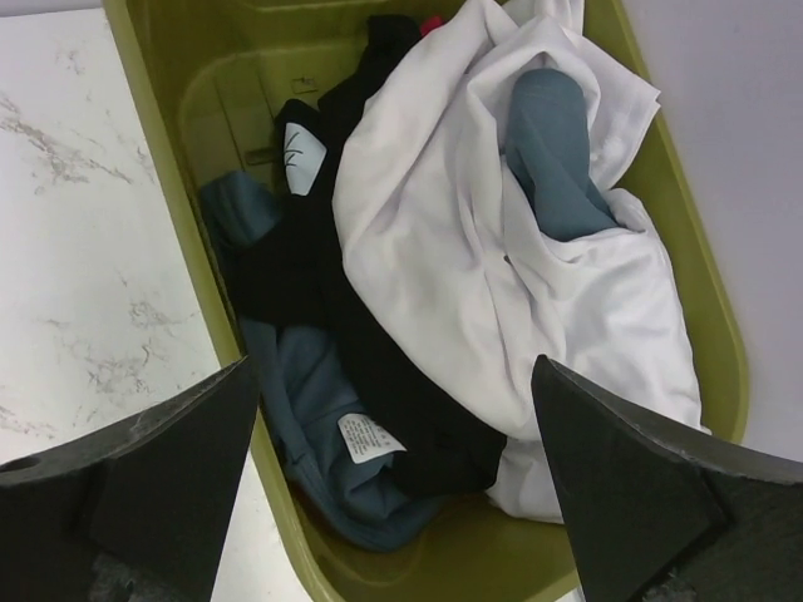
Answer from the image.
Comparing the sticker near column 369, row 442 with the bin near column 213, row 65, which one lies farther from the fingertips of the gripper?
=> bin
Find the white cloth near column 449, row 260 in the image. Is the bin near column 213, row 65 to the right or left of it?
=> left
Is the bin near column 213, row 65 located up or down from the white cloth near column 449, row 260, as seen in the picture?
=> up
Is it true that advancing the gripper 16 centimeters would make its fingertips undershoot the white cloth near column 449, row 260? Reply YES or NO.
=> NO
